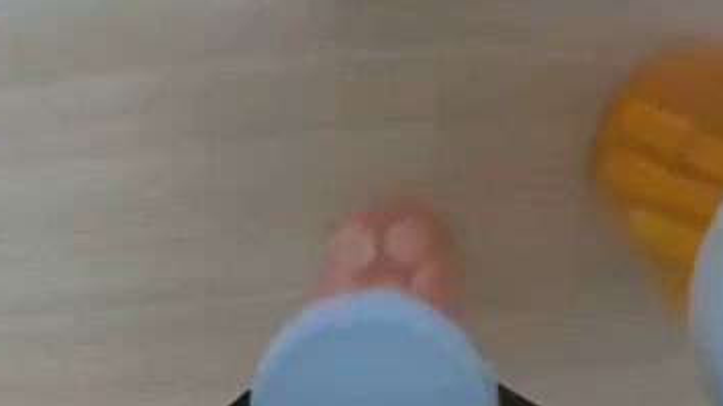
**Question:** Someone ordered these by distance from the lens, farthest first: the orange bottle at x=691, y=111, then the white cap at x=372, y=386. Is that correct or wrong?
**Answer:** correct

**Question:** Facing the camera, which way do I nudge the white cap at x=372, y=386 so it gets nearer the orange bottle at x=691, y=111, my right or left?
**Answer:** left

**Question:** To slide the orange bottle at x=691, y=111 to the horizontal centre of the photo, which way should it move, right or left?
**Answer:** left

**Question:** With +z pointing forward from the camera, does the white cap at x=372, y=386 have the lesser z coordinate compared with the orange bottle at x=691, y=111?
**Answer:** yes

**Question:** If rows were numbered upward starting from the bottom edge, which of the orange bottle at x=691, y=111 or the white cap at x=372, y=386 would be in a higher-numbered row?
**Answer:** the orange bottle

